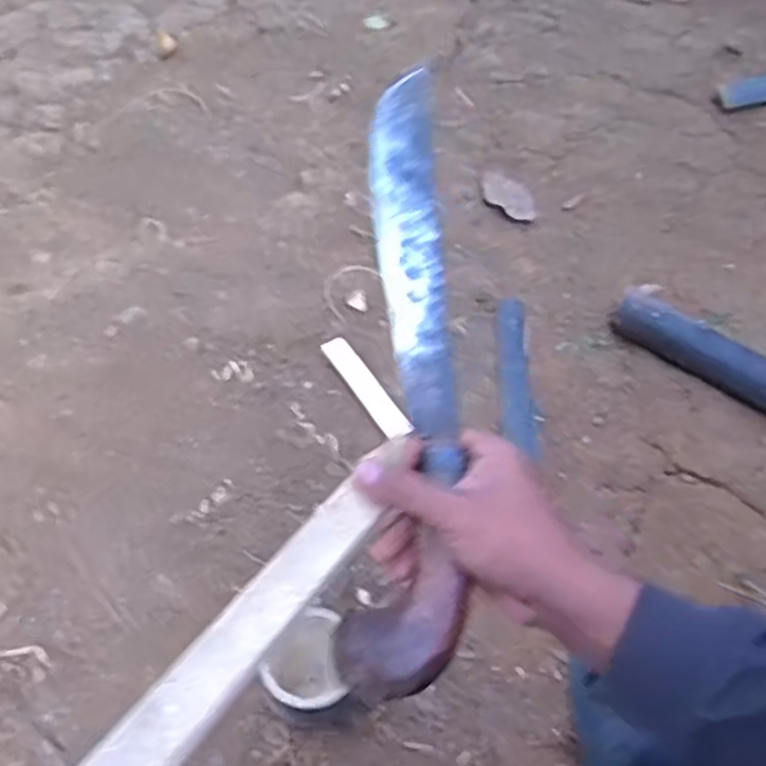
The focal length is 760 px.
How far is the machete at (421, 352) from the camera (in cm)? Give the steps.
Edges: (429, 72), (389, 700)
Actual span ~ 38.2 cm
Span in the image = sqrt((429 - 389)**2 + (700 - 72)**2) = 629 px
Depth = focal length * actual span / span in the image = 760 * 38.2 / 629 = 46.2 cm
